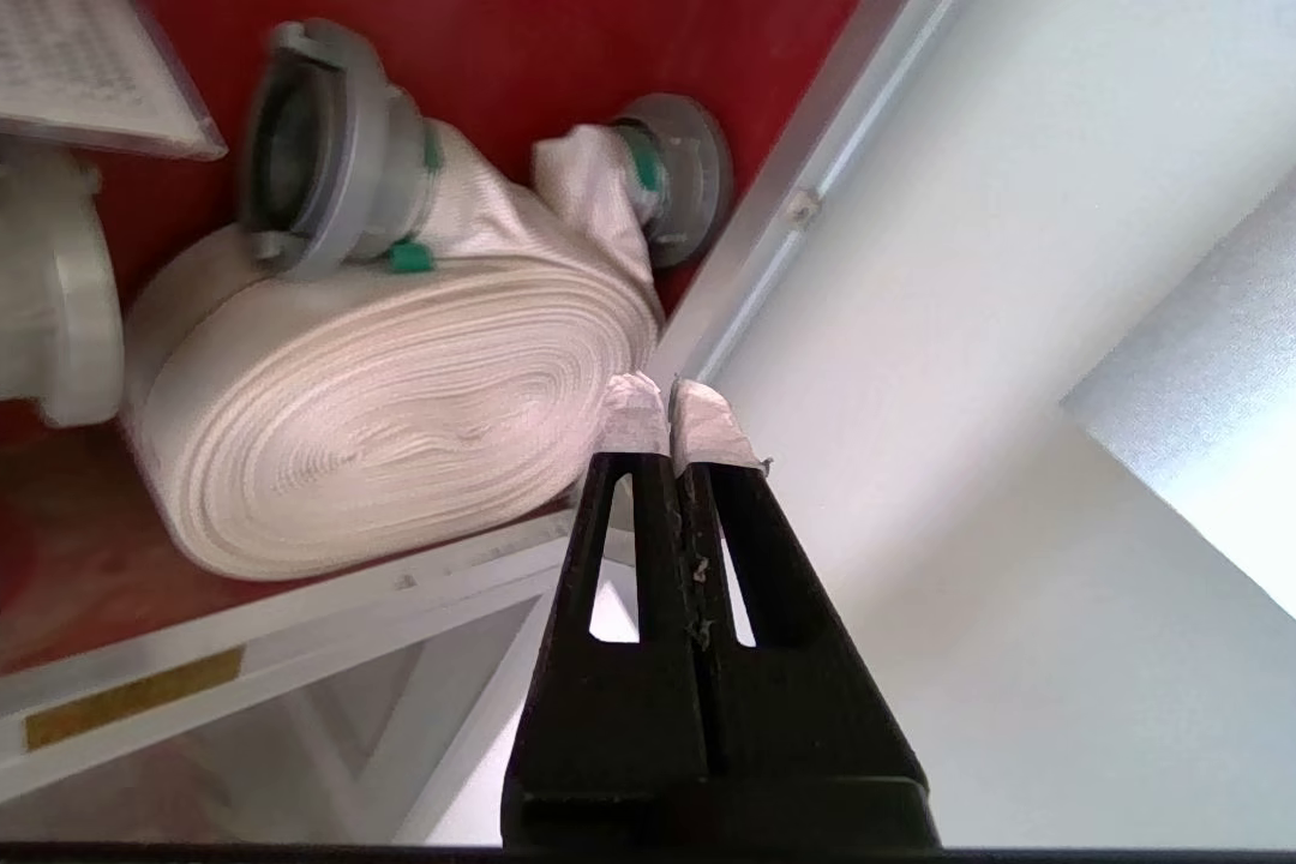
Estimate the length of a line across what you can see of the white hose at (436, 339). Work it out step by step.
Physical size ≈ 28.5 cm
Opposite edges: (147, 480), (642, 240)
Size in pixels = √((642 − 147)² + (480 − 240)²) = 550 px
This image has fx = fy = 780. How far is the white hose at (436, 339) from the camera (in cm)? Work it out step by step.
Distance = focal length × physical size ÷ size in pixels = 780 × 28.5 ÷ 550 = 40.4 cm
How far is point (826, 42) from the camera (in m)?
0.422
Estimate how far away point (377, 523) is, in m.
0.446
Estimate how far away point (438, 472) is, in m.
0.458
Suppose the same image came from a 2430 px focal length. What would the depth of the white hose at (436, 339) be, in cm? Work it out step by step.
Distance = focal length × physical size ÷ size in pixels = 2430 × 28.5 ÷ 550 = 125.9 cm
